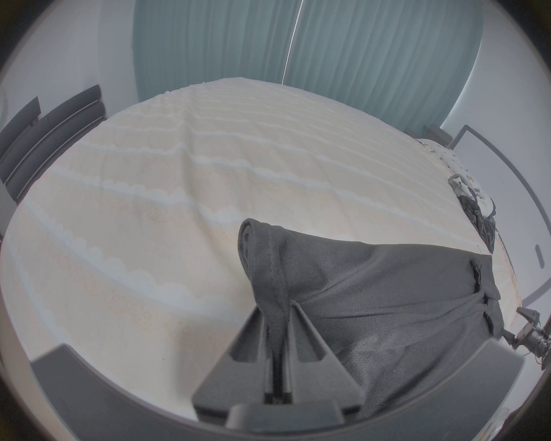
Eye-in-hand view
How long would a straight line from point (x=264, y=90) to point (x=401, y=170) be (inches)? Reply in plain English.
The distance of point (x=264, y=90) from point (x=401, y=170) is about 24.1 in.
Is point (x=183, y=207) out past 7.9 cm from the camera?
yep
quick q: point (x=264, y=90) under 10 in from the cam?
nope
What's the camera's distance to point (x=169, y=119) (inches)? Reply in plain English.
Point (x=169, y=119) has a depth from the camera of 9.0 in.
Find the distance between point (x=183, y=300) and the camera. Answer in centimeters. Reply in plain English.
Looking through the camera, point (x=183, y=300) is about 8.4 cm away.
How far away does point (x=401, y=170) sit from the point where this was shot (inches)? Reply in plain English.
The distance between the lens and point (x=401, y=170) is 12.1 in.
